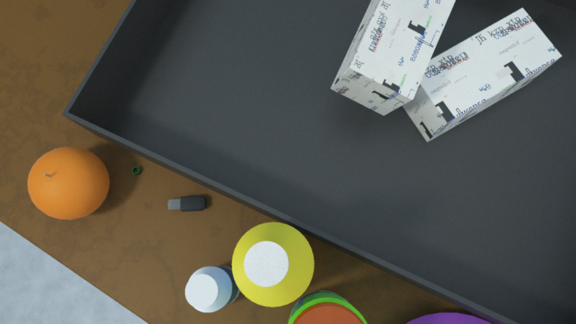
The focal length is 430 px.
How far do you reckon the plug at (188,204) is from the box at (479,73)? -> 0.348 m
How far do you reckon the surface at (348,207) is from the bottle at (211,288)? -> 0.184 m
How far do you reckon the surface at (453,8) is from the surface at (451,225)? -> 0.277 m
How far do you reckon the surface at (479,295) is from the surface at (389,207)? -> 0.132 m
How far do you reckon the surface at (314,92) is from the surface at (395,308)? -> 0.267 m
